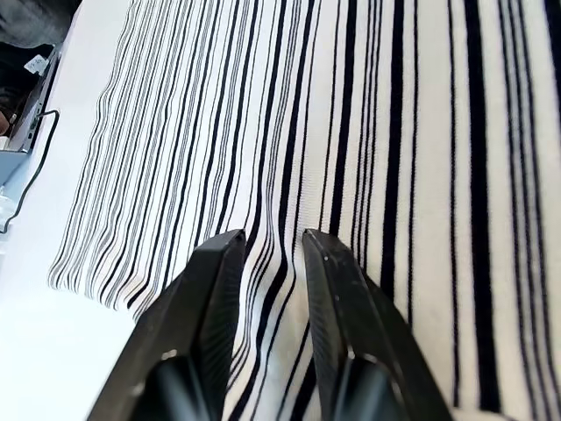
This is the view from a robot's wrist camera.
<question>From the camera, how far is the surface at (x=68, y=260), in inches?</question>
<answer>9.7</answer>
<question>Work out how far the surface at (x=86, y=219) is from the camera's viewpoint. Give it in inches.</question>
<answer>9.6</answer>
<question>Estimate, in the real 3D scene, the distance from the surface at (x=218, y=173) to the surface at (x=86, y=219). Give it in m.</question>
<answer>0.176</answer>
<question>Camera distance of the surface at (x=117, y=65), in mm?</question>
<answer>296</answer>
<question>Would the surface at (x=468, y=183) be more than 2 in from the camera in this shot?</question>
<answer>Yep.</answer>
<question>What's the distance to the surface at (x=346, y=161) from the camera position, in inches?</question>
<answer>3.9</answer>
